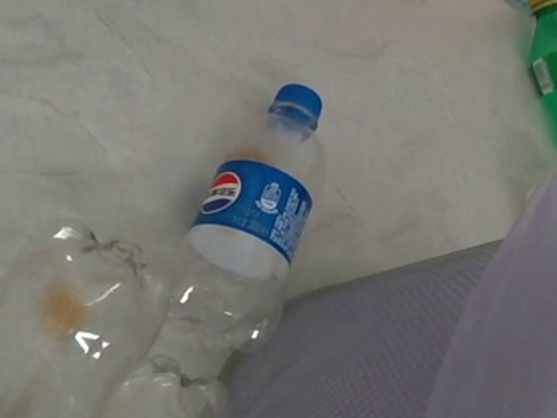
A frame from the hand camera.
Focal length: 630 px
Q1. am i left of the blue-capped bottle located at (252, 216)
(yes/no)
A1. no

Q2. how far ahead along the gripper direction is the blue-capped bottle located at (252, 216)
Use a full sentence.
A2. The remaining forward travel before the fingers are even with the blue-capped bottle located at (252, 216) is 19.9 cm.

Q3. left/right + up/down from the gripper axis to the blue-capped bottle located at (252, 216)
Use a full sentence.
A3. The in-plane displacement from the gripper axis to the blue-capped bottle located at (252, 216) amounts to 2.4 cm left and 11.2 cm down.

